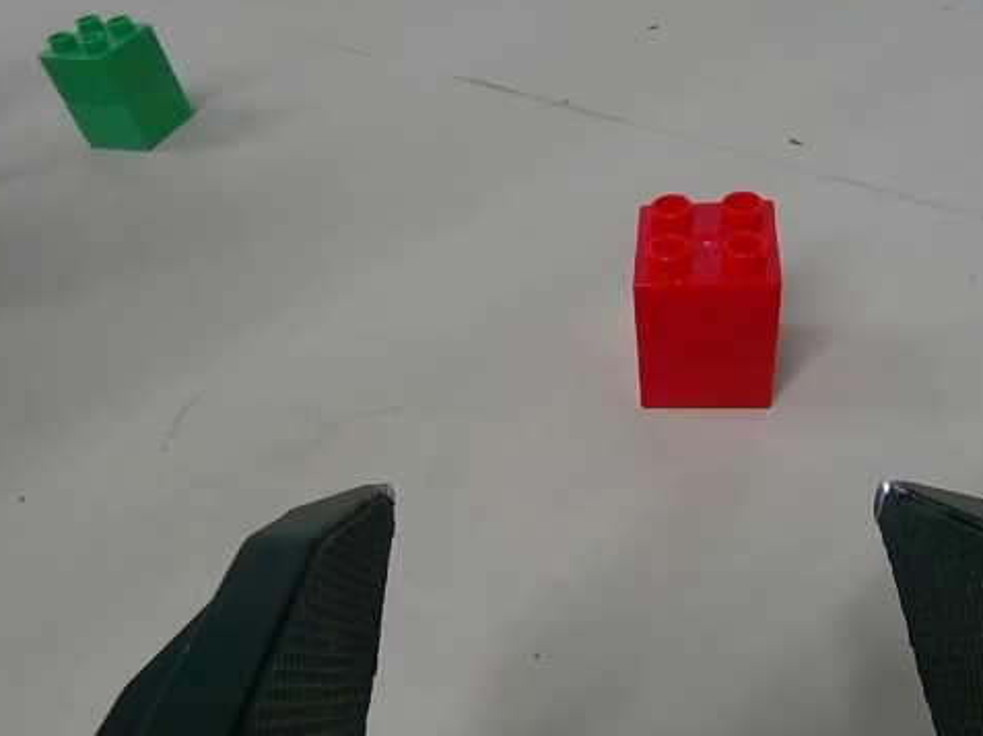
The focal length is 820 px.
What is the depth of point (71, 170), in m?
0.326
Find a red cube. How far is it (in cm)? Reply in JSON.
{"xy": [707, 279], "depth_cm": 16.4}
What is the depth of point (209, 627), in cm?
6.6
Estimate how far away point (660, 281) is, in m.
0.165
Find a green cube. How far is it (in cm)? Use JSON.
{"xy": [112, 73], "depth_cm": 30.2}
